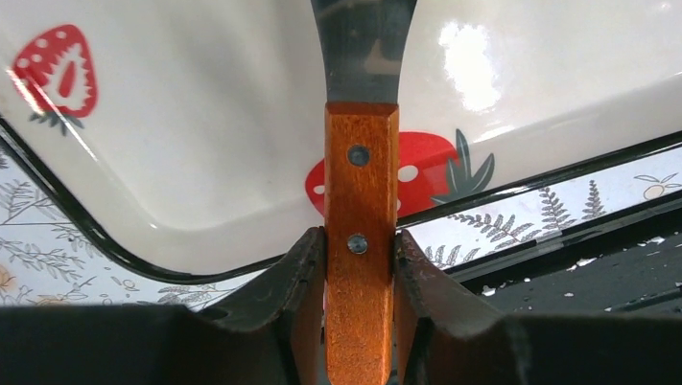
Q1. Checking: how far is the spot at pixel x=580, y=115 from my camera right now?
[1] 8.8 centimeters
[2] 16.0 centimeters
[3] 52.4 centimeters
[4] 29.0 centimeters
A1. [2]

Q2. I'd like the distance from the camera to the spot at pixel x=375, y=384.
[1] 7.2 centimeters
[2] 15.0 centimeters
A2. [2]

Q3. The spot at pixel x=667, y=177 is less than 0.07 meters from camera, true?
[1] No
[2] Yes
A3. [1]

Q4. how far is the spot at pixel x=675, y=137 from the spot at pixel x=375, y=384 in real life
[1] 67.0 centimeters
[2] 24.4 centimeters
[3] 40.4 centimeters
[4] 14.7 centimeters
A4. [4]

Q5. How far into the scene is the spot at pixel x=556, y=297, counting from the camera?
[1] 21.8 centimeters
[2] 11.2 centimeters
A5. [1]

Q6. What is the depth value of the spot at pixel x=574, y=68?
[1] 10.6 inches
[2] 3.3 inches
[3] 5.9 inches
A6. [3]

